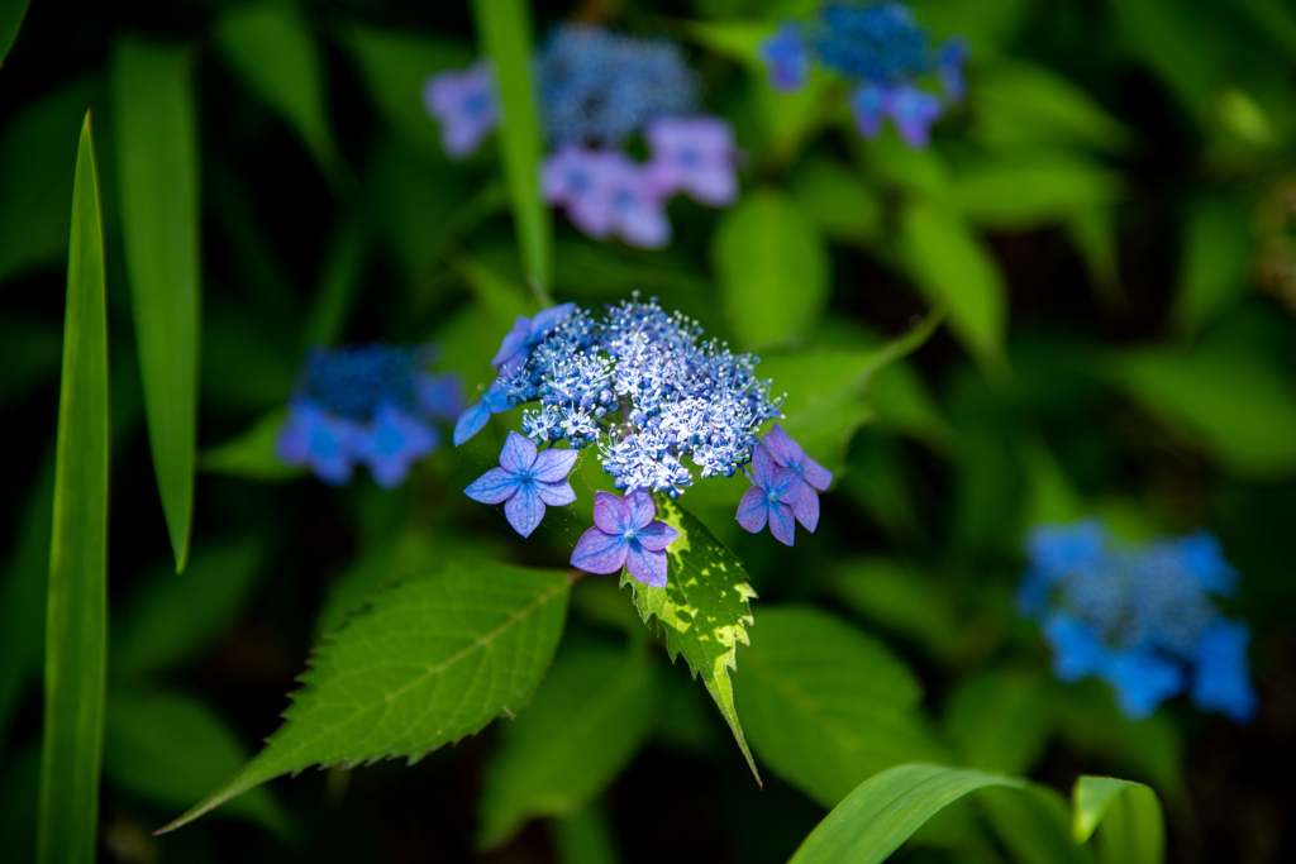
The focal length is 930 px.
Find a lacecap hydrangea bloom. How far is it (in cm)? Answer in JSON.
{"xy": [637, 430], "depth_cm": 21.4}
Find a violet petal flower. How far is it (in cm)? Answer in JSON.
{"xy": [525, 482], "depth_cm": 20.7}
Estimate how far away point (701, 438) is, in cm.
20.6
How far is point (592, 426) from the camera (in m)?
0.21
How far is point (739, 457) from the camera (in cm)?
20.7
